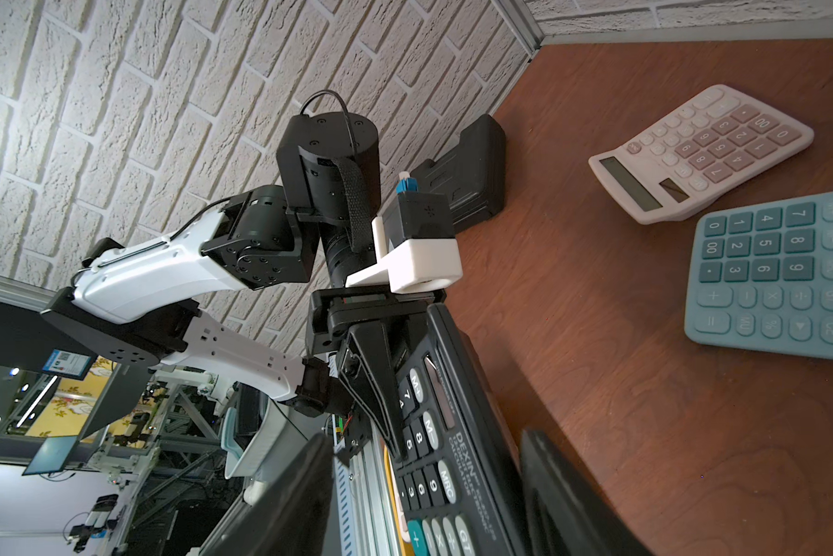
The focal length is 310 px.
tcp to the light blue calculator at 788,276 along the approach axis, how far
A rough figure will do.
About 149 mm, forward only.
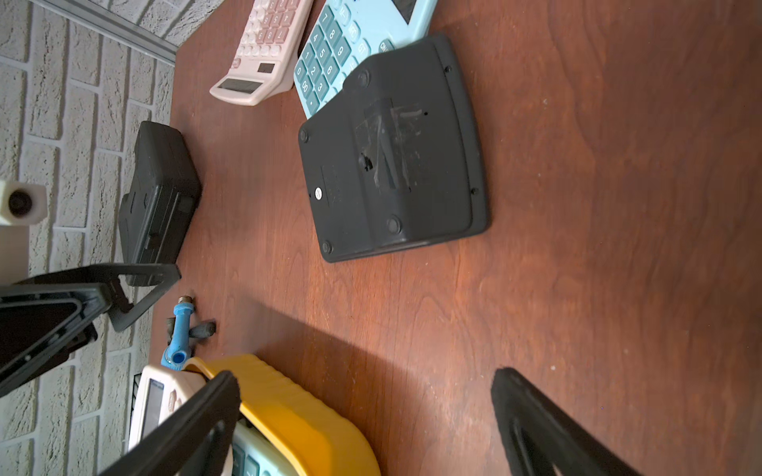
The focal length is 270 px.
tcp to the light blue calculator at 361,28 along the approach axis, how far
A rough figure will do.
About 183 mm, forward only.
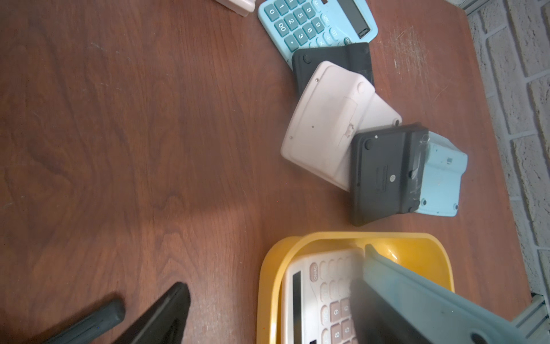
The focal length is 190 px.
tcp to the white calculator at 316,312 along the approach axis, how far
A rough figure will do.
About 47 mm, forward only.
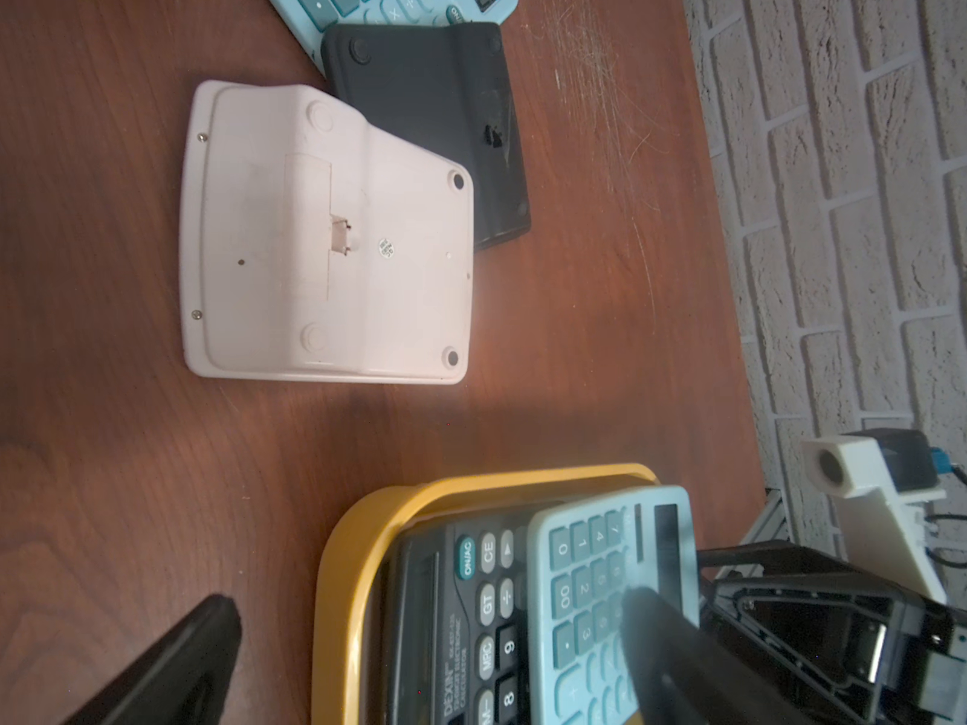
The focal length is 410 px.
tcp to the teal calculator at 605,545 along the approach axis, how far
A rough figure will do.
About 76 mm, forward only.
